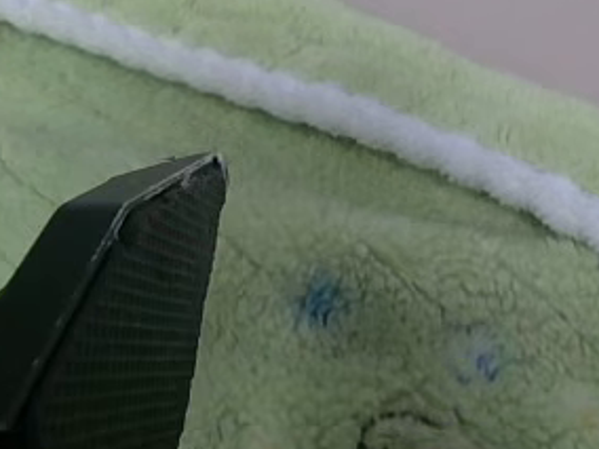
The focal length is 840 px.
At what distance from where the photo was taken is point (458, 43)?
0.18m

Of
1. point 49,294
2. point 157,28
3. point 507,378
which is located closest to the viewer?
point 49,294

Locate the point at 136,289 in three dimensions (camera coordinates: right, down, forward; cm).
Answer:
(-1.4, 0.6, 7.9)

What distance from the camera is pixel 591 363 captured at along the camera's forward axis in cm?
13.0

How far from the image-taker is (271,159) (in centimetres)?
16.4

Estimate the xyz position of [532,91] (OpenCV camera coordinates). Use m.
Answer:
(0.047, -0.027, 0.162)

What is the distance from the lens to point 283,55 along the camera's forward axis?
0.17m

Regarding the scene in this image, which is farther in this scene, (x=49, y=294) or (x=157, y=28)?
(x=157, y=28)

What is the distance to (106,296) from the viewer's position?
73 mm

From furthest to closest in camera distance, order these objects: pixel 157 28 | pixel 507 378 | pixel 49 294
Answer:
pixel 157 28 → pixel 507 378 → pixel 49 294

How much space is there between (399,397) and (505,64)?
8.3 cm

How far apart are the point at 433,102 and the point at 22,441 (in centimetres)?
11.6

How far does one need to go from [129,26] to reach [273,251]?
6.6 cm

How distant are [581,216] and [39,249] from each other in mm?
97

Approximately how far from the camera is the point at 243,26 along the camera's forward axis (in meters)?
0.18

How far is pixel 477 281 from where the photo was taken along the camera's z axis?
13.9 centimetres

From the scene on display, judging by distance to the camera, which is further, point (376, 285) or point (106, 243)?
point (376, 285)

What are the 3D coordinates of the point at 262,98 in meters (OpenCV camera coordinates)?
(-0.007, -0.026, 0.168)

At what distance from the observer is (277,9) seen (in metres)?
0.18

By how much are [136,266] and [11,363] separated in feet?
0.05

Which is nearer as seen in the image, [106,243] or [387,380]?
[106,243]

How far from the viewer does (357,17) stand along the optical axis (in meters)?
0.18
